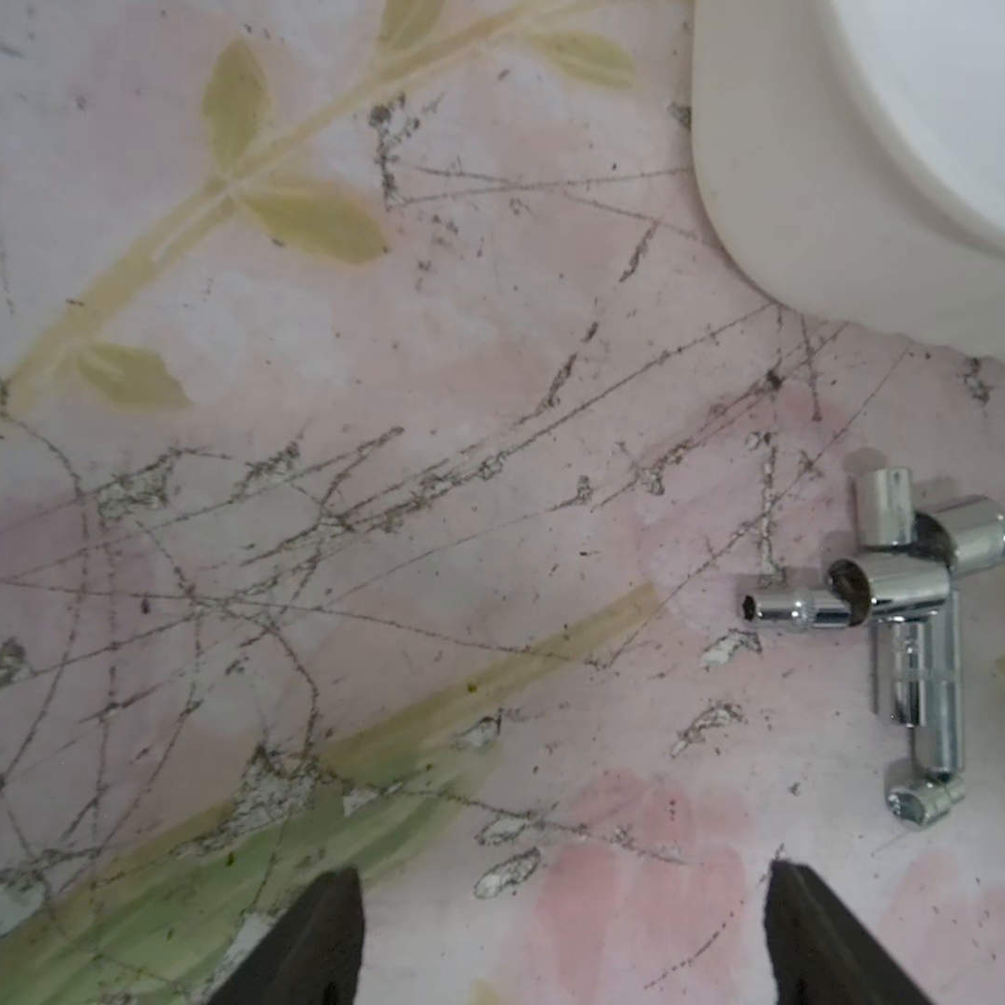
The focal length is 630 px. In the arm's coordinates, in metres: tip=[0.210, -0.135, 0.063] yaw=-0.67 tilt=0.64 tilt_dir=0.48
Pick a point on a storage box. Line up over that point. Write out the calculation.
Storage box: at (845, 246)
Where the gripper would land: (504, 813)
Error right in the image ≈ 0.060 m
Error up in the image ≈ 0.110 m
Image right, in the arm's axes = (cos(yaw), sin(yaw)) = (cos(-0.67), sin(-0.67)) = (0.784, -0.621)
Image up, in the arm's axes = (-sin(yaw), cos(yaw)) = (0.621, 0.784)
Move = error right × image right + error up × image up = 0.060 × (0.784, -0.621) + 0.110 × (0.621, 0.784) = (0.115, 0.049) m
Target = tip + move = (0.210, -0.135) + (0.115, 0.049) = (0.325, -0.086) m
Distance to move = √(0.115² + 0.049²) = 0.125 m
Lined up before the move (within 0.02 m)? 0.125 ≥ 0.02, so no
